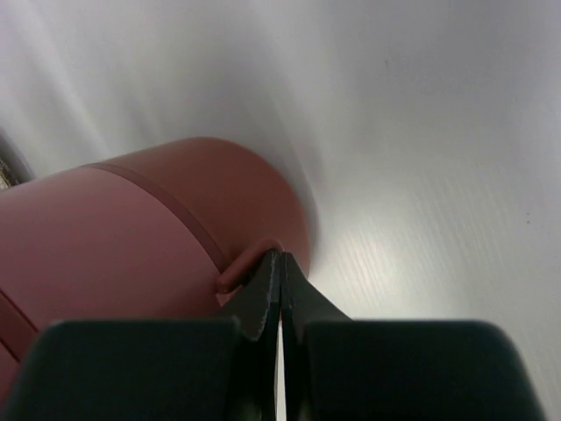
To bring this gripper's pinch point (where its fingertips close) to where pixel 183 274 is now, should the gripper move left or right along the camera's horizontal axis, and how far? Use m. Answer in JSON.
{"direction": "left", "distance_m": 0.034}

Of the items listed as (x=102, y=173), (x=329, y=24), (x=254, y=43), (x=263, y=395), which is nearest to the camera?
(x=263, y=395)

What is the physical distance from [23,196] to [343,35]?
0.160m

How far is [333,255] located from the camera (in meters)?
0.229

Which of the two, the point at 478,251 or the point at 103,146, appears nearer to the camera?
the point at 478,251

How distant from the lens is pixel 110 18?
0.783 feet

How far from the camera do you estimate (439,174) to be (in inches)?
7.08

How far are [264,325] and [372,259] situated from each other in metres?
0.156

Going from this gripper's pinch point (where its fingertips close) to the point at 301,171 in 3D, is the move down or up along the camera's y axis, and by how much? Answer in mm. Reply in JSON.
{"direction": "up", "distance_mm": 46}

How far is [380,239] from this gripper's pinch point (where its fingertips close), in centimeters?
8.6

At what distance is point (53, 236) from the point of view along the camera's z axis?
10.8 cm

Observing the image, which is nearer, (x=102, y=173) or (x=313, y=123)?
(x=102, y=173)

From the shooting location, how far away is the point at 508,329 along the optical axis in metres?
0.195

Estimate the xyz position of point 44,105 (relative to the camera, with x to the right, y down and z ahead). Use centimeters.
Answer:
(-21.8, -9.9, 30.9)

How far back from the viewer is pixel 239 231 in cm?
15.4

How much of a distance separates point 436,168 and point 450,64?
0.051 metres

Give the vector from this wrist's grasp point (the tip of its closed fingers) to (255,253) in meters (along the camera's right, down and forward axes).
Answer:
(-0.010, -0.003, -0.006)

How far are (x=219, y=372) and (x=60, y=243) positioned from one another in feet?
0.324

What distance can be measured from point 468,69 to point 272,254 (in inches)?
4.88

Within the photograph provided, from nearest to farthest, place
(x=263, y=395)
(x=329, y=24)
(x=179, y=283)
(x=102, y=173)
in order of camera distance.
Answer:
(x=263, y=395)
(x=179, y=283)
(x=102, y=173)
(x=329, y=24)

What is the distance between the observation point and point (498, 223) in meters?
0.176

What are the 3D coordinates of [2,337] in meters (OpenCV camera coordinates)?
(-0.074, 0.032, 0.089)

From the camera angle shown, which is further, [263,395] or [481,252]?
[481,252]

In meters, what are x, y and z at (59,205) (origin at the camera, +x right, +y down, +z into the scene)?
(-0.078, -0.003, 0.118)

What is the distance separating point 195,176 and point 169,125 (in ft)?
0.364

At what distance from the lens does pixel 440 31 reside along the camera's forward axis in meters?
0.156

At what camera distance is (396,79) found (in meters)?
0.172
